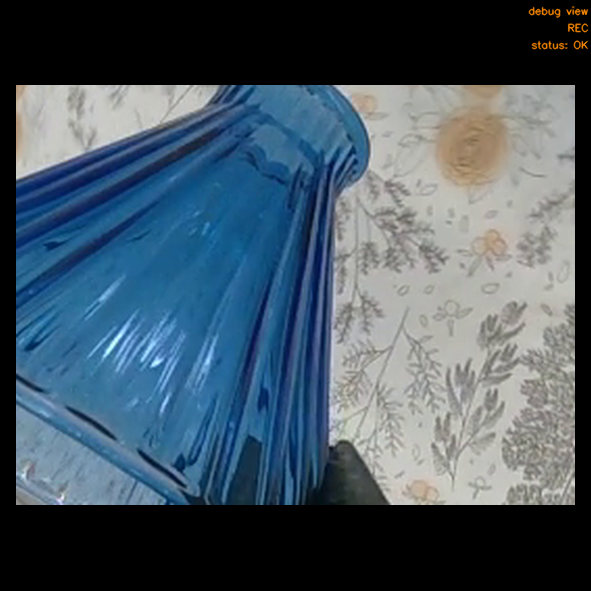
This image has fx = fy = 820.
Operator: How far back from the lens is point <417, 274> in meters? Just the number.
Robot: 0.451
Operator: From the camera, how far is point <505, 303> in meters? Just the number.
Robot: 0.428
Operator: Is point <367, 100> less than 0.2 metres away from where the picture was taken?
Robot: No
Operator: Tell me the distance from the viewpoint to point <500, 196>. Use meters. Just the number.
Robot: 0.425
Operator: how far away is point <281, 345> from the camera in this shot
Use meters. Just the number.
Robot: 0.127
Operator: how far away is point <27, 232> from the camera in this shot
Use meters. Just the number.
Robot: 0.116
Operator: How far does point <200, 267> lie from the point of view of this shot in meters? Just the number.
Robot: 0.123
